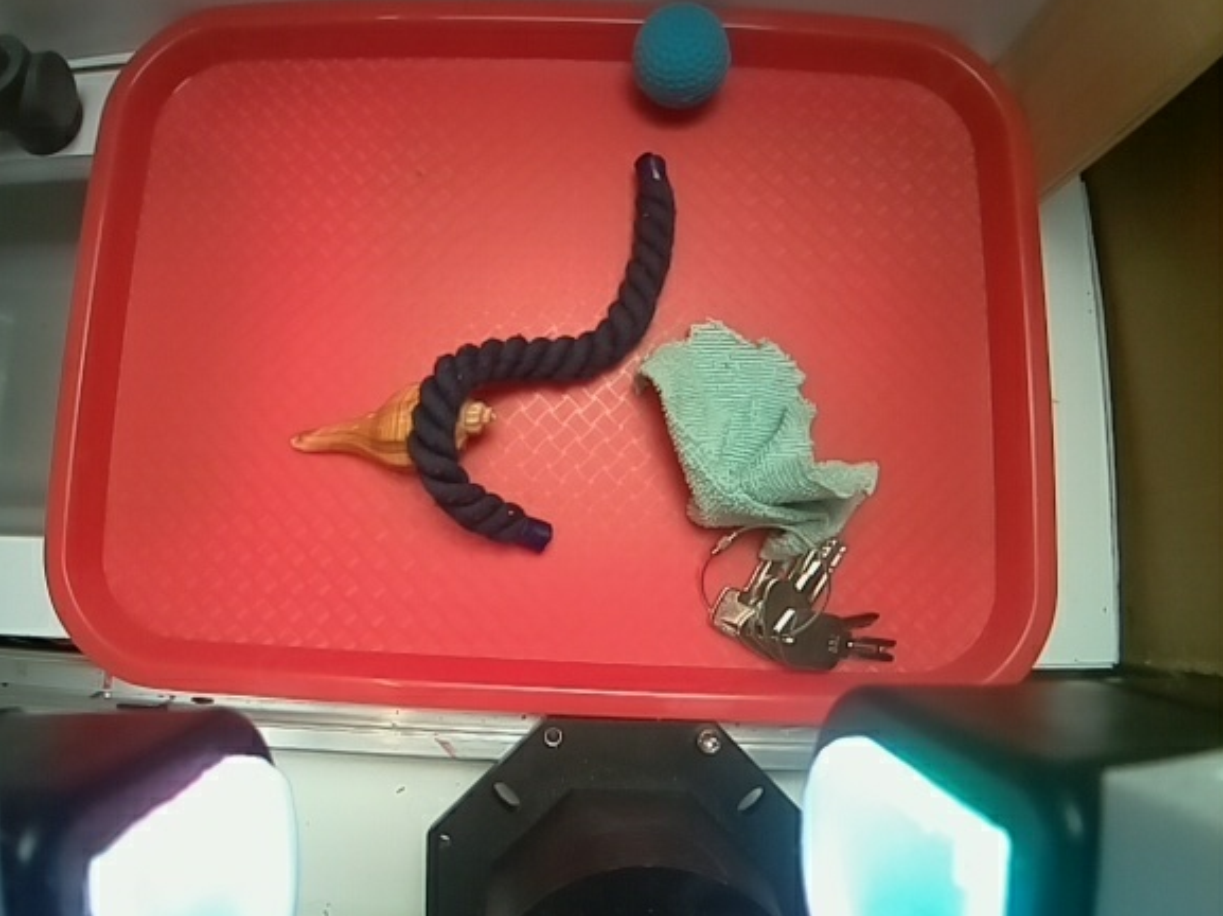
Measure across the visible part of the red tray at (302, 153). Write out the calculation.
Actual span ≈ 41.3 cm
Edge pixels: (69, 342), (1045, 379)
Apparent span = √((1045 − 69)² + (379 − 342)²) = 977 px
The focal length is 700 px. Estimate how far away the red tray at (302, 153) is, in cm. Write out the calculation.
Distance from the camera = focal length × actual span / apparent span = 700 × 41.3 / 977 = 29.6 cm
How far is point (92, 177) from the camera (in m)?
0.302
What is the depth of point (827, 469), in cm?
26.8
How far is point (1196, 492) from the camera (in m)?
0.248
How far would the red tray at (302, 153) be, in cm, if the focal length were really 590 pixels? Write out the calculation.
Distance from the camera = focal length × actual span / apparent span = 590 × 41.3 / 977 = 24.9 cm
